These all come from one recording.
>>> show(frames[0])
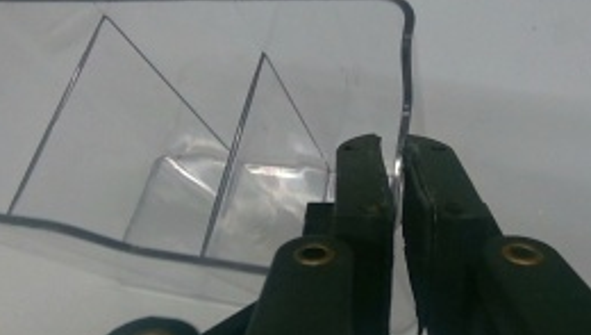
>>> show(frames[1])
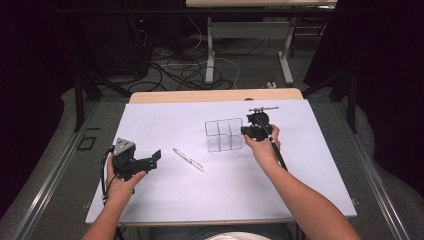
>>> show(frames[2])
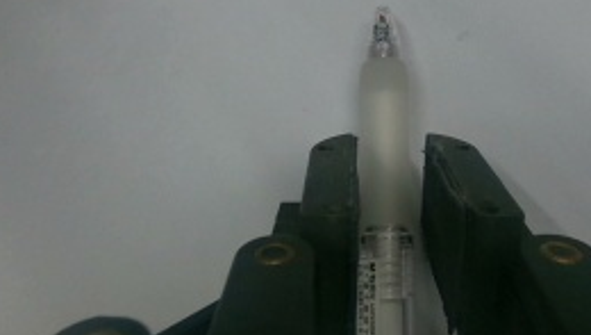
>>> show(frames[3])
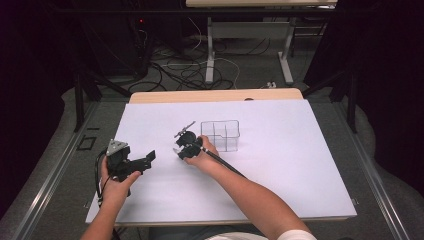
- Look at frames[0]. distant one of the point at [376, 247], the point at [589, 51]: The point at [589, 51].
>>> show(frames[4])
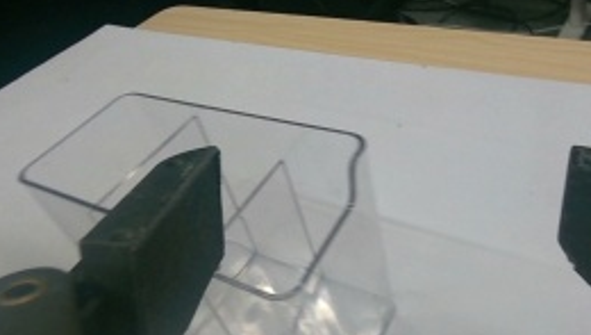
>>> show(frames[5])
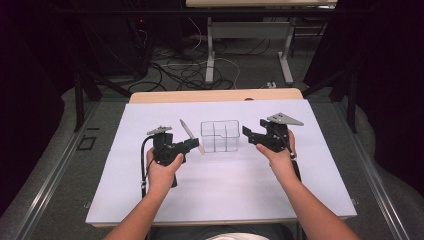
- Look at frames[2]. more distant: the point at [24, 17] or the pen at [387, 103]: The point at [24, 17].
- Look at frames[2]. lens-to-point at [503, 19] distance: 11.3 centimetres.
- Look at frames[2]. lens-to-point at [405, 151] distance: 9.2 centimetres.
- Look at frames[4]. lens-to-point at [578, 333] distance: 19.8 centimetres.
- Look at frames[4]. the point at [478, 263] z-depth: 23.5 centimetres.
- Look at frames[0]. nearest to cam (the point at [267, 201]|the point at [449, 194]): The point at [449, 194].
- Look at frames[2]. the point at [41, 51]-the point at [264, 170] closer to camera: The point at [264, 170].
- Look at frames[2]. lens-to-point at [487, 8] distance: 11.4 centimetres.
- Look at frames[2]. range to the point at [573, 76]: 10.6 centimetres.
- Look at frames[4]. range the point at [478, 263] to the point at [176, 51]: 37.1 centimetres.
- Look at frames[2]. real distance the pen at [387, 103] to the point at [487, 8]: 4.5 centimetres.
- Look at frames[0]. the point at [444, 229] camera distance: 7.5 centimetres.
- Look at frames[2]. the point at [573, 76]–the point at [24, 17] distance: 14.2 centimetres.
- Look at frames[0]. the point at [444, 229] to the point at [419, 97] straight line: 13.6 centimetres.
